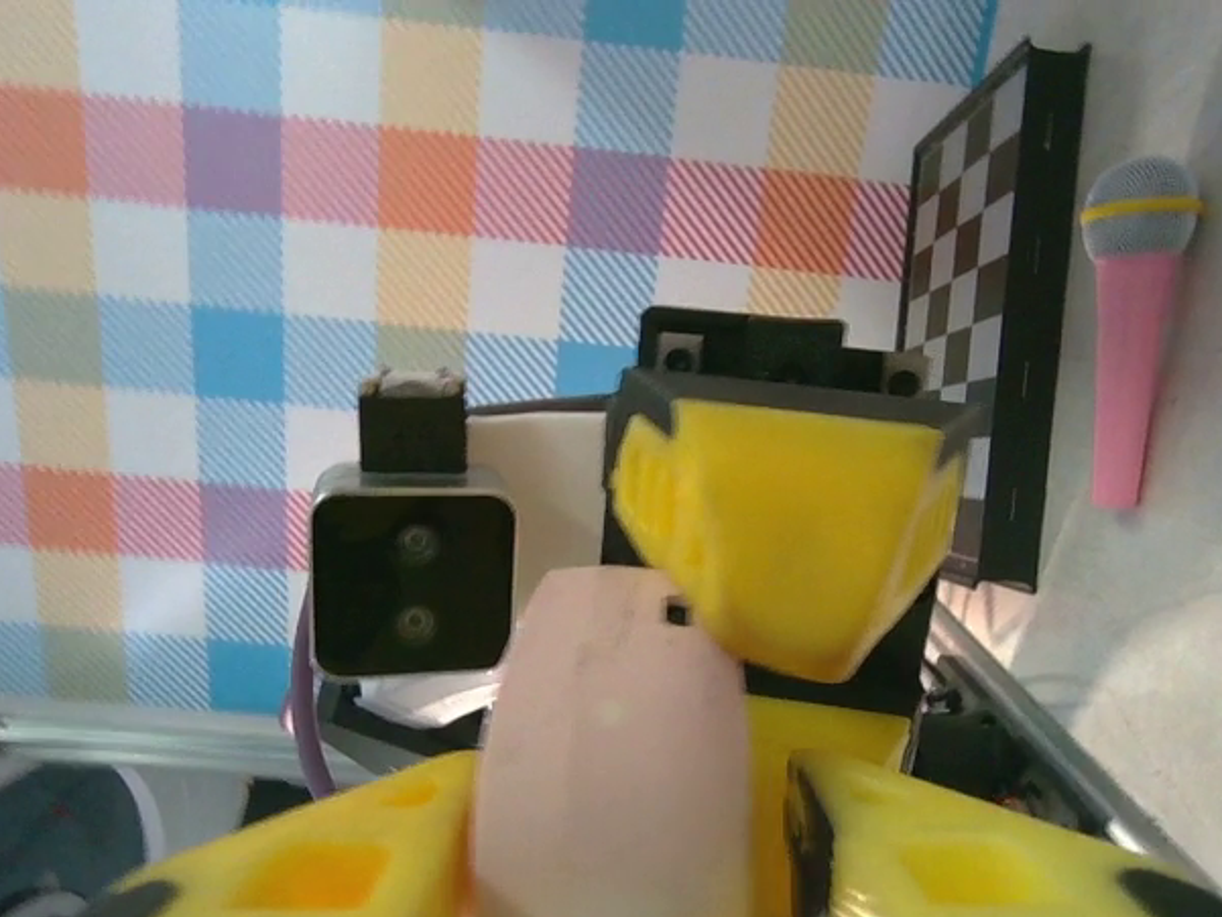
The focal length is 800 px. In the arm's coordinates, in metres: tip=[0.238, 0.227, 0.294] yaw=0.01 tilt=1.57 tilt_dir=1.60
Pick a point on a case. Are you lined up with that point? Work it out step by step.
Case: at (608, 773)
Spot straight below the gripper: right of the image
Error right in the image ≈ 0.014 m (measured parallel to the ground, though from here the point appears left of the landing spot)
Error up in the image ≈ -0.011 m
Image right, in the arm's axes = (cos(yaw), sin(yaw)) = (cos(0.01), sin(0.01)) = (1.000, 0.010)
Image up, in the arm's axes = (-sin(yaw), cos(yaw)) = (-0.010, 1.000)
Move = error right · image right + error up · image up = 0.014 · (1.000, 0.010) + (-0.011) · (-0.010, 1.000) = (0.014, -0.011) m
Goal = tip + move = (0.238, 0.227) + (0.014, -0.011) = (0.252, 0.216) m
Length of the move = √(0.014² + (-0.011)²) = 0.018 m
Lined up (within 0.02 m)? 0.018 < 0.02, so yes
